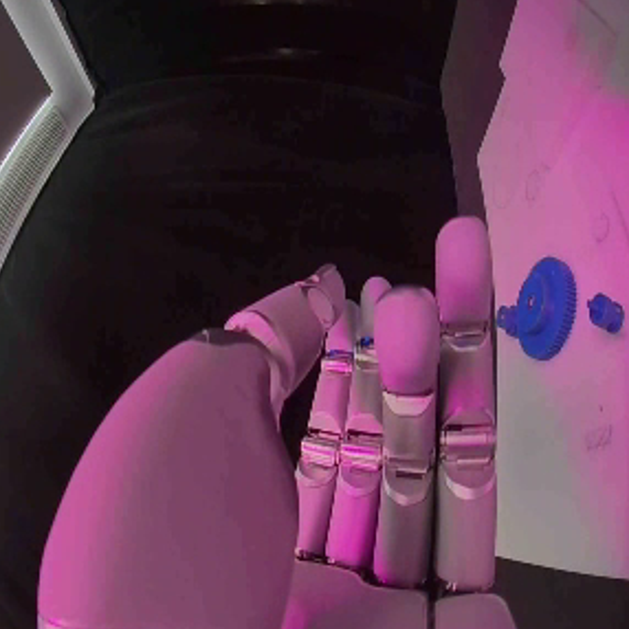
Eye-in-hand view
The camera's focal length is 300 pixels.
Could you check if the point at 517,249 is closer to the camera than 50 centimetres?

Yes

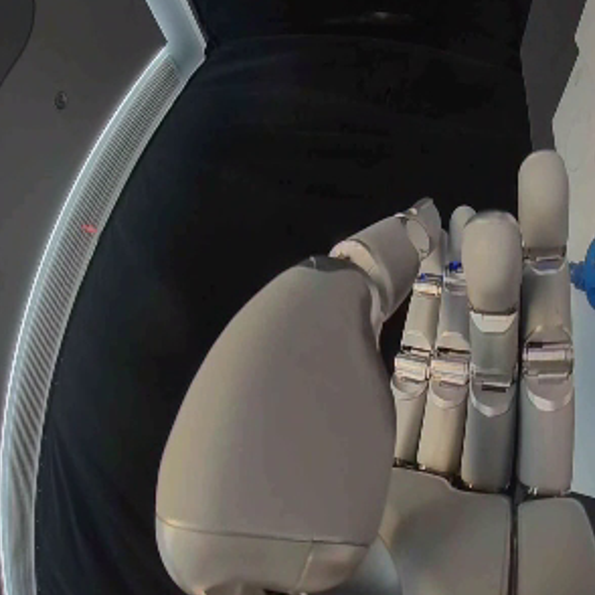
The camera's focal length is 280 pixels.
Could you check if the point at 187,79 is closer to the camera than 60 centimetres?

No

